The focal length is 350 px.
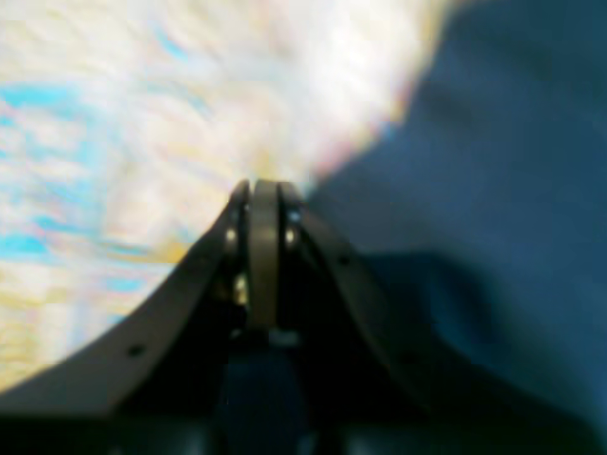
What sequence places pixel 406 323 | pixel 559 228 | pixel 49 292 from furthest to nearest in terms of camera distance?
pixel 49 292, pixel 559 228, pixel 406 323

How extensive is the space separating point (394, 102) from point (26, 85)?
7.19 inches

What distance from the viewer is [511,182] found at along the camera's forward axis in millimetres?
118

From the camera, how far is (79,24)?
16.3cm

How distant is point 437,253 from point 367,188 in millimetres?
32

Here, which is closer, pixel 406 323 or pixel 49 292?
pixel 406 323

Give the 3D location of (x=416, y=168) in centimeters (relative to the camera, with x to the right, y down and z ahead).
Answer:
(3.8, -2.0, 12.4)

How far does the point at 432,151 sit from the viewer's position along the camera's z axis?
124 mm

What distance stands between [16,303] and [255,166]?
0.135 metres

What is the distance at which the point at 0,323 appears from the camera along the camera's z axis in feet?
0.505

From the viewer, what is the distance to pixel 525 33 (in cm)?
12.2

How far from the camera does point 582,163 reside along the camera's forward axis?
0.115m

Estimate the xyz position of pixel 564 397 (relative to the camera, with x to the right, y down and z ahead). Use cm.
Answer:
(7.6, 5.0, 10.8)

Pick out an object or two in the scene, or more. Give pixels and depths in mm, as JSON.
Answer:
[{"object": "t-shirt", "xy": [497, 189], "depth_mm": 118}, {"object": "table", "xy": [23, 158], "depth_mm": 161}]

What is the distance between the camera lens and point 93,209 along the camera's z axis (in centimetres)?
14.9

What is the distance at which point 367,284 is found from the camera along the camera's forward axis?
0.076m

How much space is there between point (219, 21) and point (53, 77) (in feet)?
0.303

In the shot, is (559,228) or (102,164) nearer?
(559,228)
